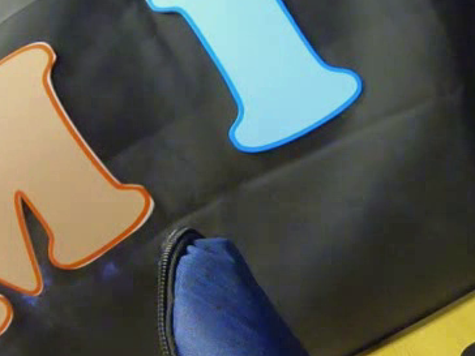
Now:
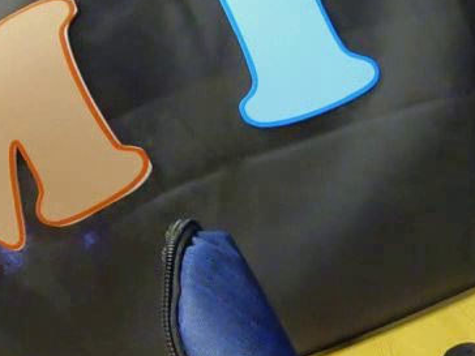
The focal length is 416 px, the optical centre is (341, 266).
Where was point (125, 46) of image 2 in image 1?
[109, 87]
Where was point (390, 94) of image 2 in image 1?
[376, 103]
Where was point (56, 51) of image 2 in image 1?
[43, 99]
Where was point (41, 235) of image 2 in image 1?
[57, 278]
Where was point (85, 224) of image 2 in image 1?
[98, 264]
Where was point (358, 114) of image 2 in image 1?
[347, 126]
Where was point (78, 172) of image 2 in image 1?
[84, 215]
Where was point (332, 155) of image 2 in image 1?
[327, 171]
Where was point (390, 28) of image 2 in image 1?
[366, 36]
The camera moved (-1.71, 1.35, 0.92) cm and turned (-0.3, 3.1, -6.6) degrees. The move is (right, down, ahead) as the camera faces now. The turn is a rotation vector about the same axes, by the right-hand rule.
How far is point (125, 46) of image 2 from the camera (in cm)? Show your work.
Match in image 1: (109, 87)
Lens distortion: too large to triangulate
Depth by eye ≈ 35.9 cm
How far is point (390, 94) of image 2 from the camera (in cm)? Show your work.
Match in image 1: (376, 103)
Lens distortion: too large to triangulate
Depth by eye ≈ 44.9 cm
